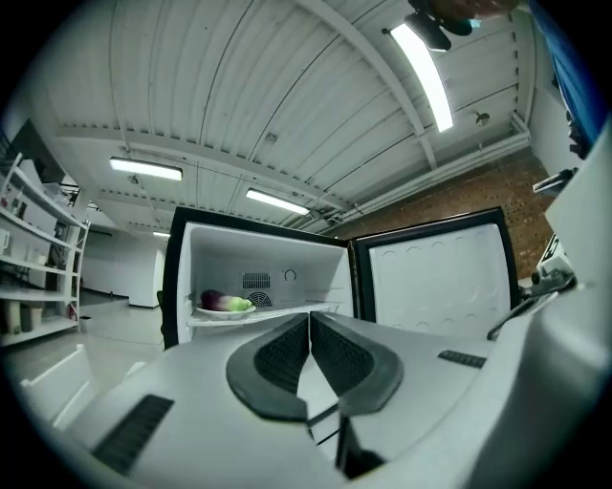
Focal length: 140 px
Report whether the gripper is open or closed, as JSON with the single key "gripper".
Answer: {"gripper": "closed"}
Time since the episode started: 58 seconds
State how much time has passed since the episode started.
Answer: 58 seconds
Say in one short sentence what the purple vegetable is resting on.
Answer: The purple vegetable is resting on a white plate.
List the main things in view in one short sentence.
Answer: In view are a fridge, a purple and green vegetable, a plate, white shelves, ceiling lights, a brick wall and the gripper.
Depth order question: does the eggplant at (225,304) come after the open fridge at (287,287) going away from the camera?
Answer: No
